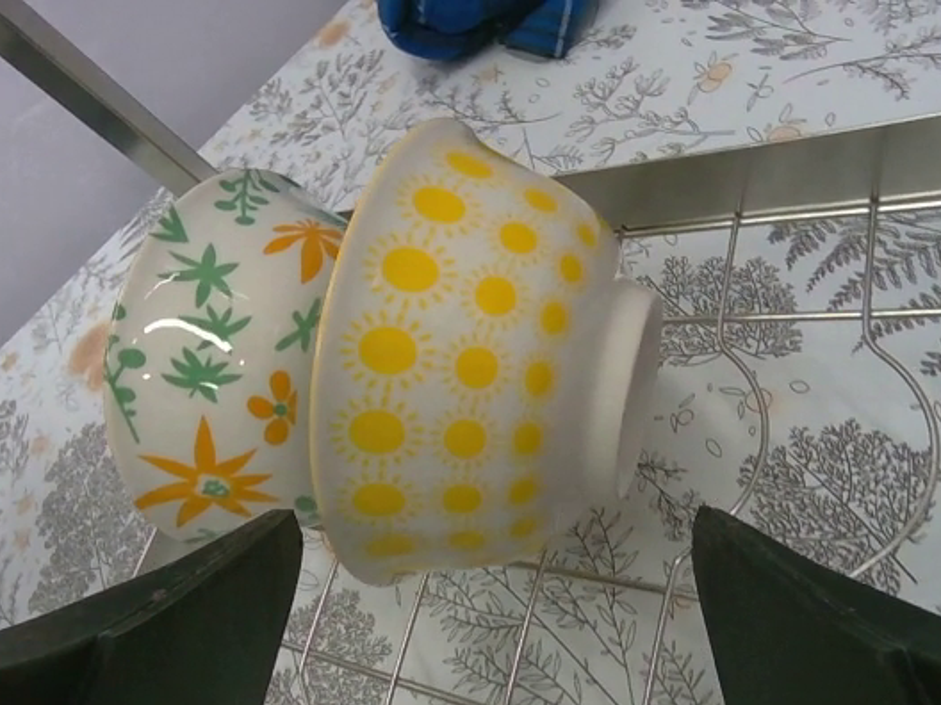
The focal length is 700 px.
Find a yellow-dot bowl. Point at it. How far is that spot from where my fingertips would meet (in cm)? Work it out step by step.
Where the fingertips would meet: pixel (494, 525), depth ≈ 14.9 cm
Yellow-dot bowl: pixel (487, 355), depth ≈ 13.5 cm
Ahead = object depth - fingertip depth = 13.5 - 14.9 = -1.4 cm
Right of the fingertips ≈ -0.1 cm
Down from the fingertips ≈ -3.5 cm
Distance = √(ahead² + right² + down²) = √((-1.4)² + (-0.1)² + (-3.5)²) = 3.8 cm
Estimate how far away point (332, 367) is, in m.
0.131
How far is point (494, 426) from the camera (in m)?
0.138
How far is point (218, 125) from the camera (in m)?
0.600
